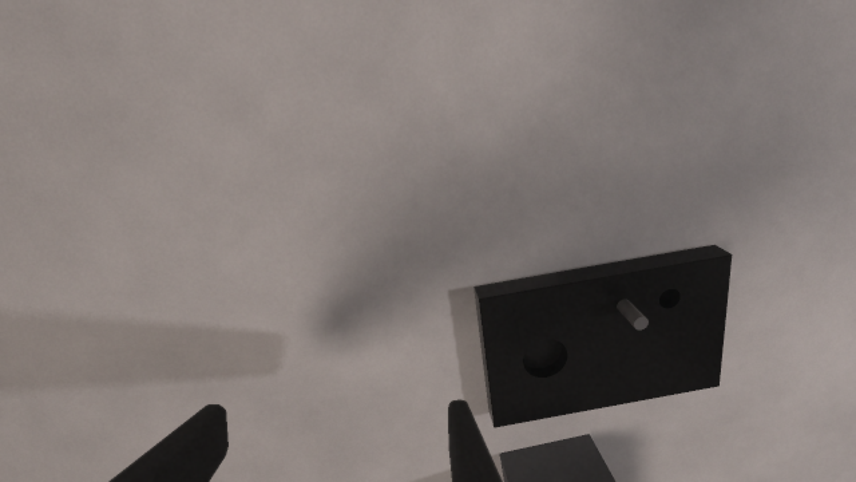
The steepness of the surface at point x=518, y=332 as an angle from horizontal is 0°.
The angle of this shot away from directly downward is 22°.
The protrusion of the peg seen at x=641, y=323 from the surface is 1.4 cm.
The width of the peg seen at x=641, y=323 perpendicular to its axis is 0.6 cm.
